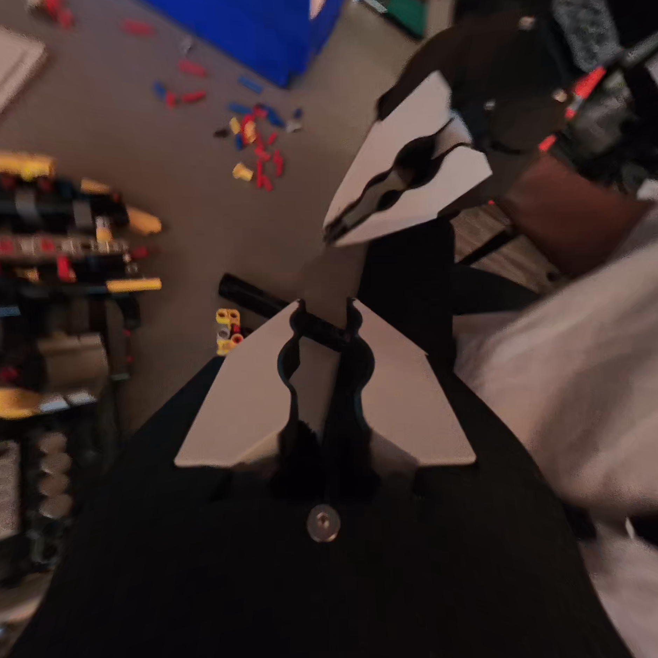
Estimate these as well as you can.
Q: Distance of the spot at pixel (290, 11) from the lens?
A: approximately 26.2 cm
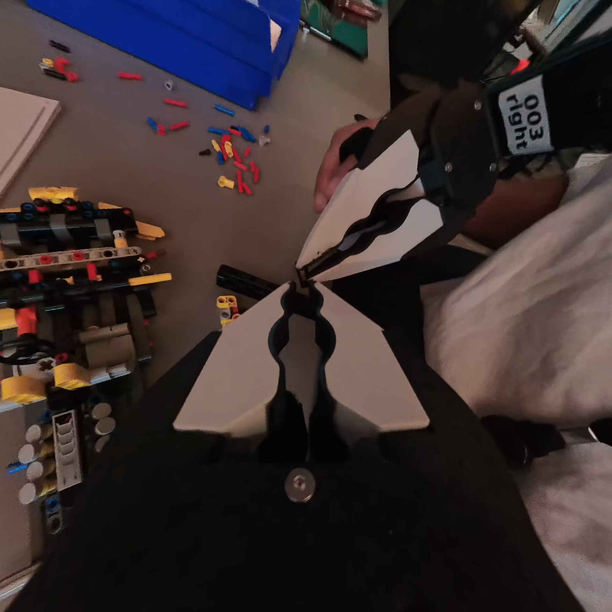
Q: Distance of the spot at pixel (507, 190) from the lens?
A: approximately 28.0 cm
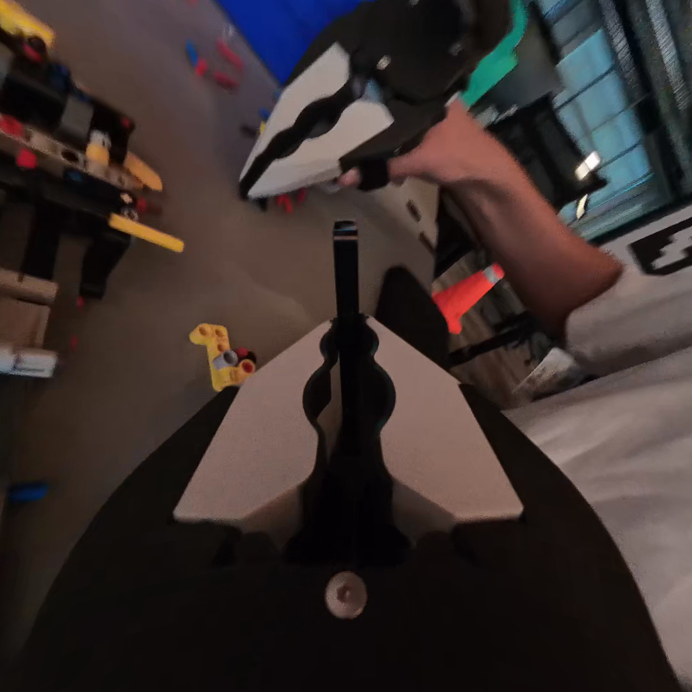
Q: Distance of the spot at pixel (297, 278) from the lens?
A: approximately 24.9 cm
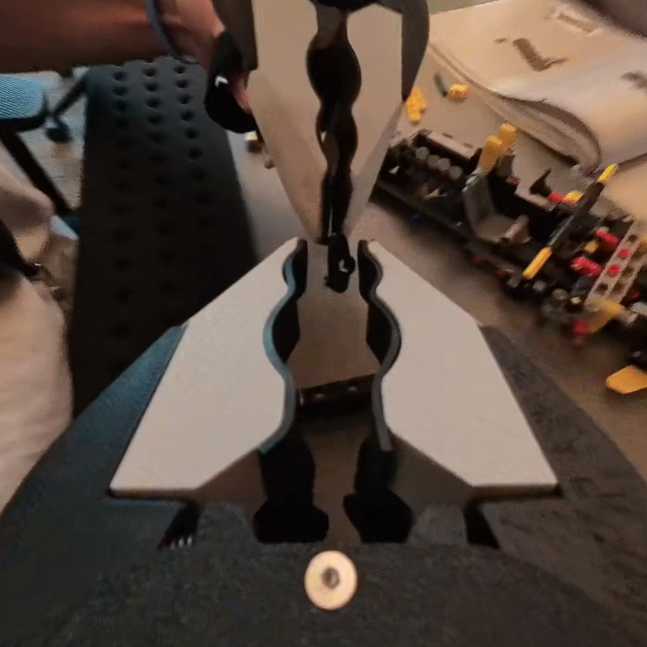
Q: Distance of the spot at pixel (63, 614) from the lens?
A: approximately 5.1 cm
